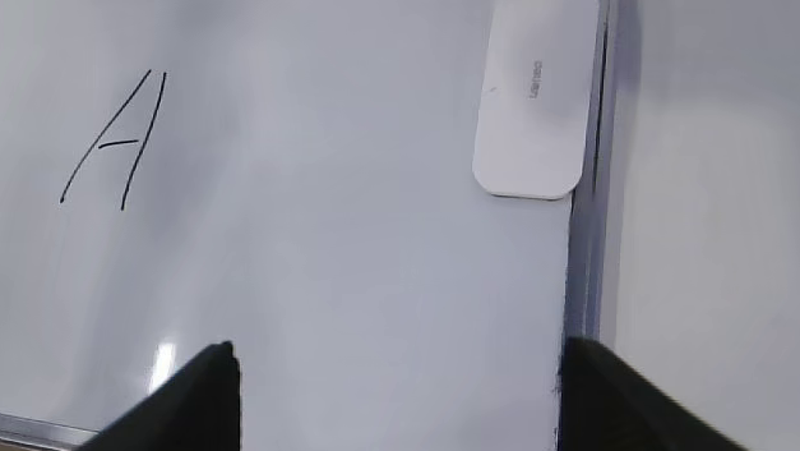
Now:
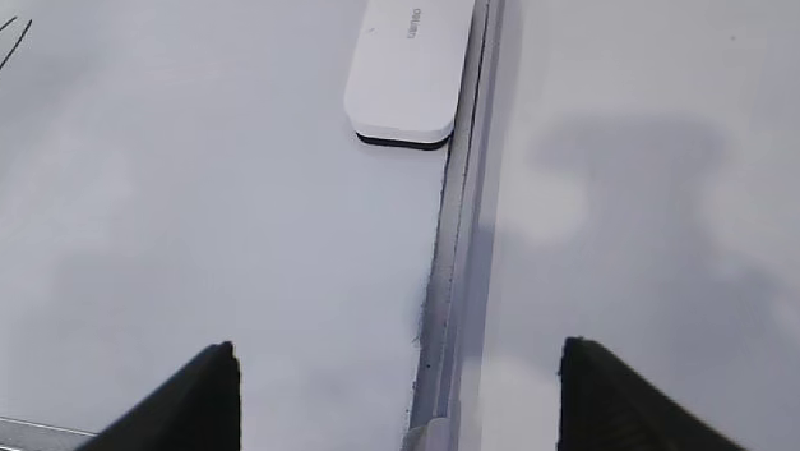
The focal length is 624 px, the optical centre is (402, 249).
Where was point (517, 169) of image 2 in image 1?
[638, 213]
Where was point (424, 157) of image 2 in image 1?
[549, 206]
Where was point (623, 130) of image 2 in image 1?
[746, 165]
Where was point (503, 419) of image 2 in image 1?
out of view
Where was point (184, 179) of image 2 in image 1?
[338, 238]
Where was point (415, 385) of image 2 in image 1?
[557, 430]
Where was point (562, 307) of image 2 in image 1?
[682, 353]
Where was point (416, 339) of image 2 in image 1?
[555, 389]
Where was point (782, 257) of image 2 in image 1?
out of view
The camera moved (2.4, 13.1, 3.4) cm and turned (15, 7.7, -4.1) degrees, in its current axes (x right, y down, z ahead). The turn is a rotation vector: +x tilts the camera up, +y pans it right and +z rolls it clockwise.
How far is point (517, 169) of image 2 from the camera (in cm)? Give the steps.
Match in image 1: (638, 213)
Lens distortion: small
Without the rotation = (638, 213) rotated by (-15, -7.7, 4.1) degrees = (546, 390)
Shift in y = 390 - 169 = 221 px
Pixels from centre = 390 - 249 = 141 px
Depth = (focal length × move down - pixels from centre × move ahead) / shift = (624 × 13.1 - 141 × 3.4) / 221 = (8174.4 - 479.4) / 221 = 7695 / 221 = 34.8 cm
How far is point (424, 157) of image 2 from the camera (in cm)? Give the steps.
Match in image 1: (549, 206)
Lens distortion: small
Without the rotation = (549, 206) rotated by (-15, -7.7, 4.1) degrees = (461, 378)
Shift in y = 378 - 157 = 221 px
Pixels from centre = 378 - 249 = 129 px
Depth = (focal length × move down - pixels from centre × move ahead) / shift = (624 × 13.1 - 129 × 3.4) / 221 = (8174.4 - 438.6) / 221 = 7735.8 / 221 = 35.0 cm
